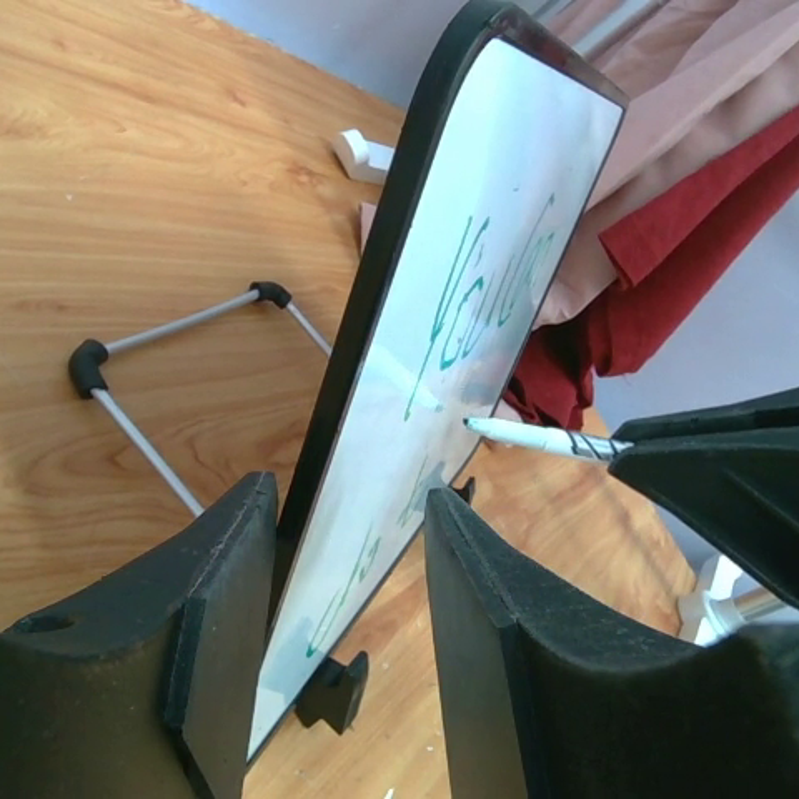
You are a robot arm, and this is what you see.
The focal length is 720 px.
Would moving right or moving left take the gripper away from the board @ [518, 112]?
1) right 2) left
2)
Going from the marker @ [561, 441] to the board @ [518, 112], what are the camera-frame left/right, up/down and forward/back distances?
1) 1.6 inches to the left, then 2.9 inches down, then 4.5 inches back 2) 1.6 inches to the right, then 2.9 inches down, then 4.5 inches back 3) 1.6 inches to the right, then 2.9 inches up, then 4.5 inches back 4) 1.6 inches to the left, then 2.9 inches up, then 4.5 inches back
4)
